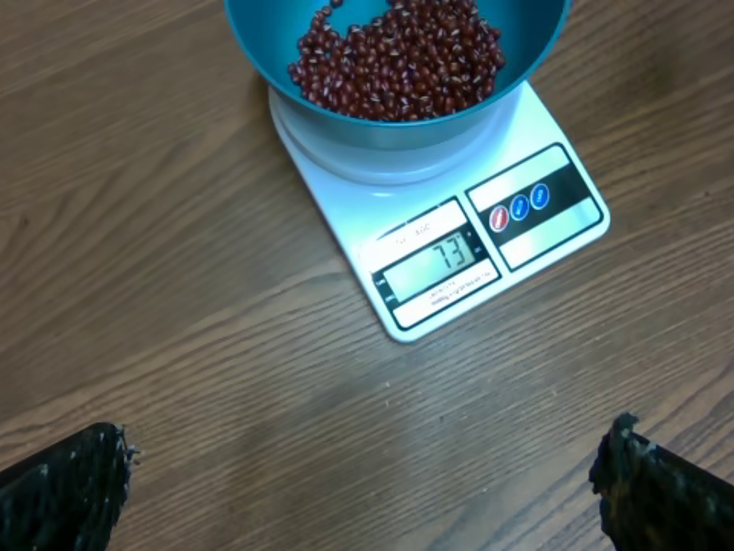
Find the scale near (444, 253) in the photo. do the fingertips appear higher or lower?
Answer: Lower.
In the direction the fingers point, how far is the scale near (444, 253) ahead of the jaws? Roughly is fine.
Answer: 20 cm.
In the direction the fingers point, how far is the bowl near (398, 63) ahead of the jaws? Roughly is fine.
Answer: 24 cm.
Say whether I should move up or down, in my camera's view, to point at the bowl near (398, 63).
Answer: Up.
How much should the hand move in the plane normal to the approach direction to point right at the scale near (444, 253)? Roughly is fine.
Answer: Right 4 cm, then down 4 cm.
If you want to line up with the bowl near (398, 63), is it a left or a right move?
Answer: Right.
